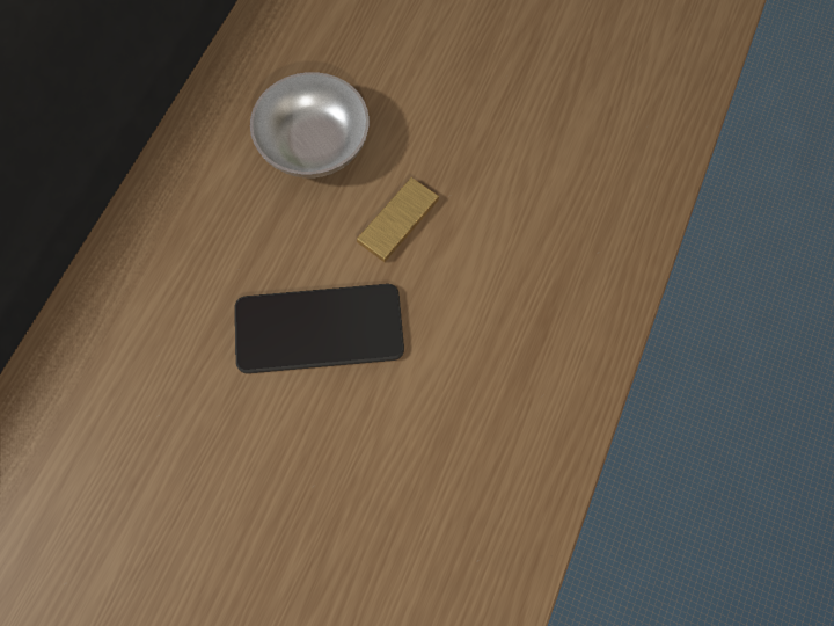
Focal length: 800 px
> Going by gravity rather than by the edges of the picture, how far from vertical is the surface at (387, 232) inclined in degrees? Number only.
90
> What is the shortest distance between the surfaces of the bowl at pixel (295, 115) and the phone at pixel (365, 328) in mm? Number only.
109
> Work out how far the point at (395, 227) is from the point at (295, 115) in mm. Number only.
164
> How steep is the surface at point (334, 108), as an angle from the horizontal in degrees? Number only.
38
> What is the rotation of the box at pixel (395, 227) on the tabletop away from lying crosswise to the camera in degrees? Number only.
52
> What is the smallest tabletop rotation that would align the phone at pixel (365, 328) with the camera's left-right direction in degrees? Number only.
6
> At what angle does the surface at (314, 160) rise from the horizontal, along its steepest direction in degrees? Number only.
1
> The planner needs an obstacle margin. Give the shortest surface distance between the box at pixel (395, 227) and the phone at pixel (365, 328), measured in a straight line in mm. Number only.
24
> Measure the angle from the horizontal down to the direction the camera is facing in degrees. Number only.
70
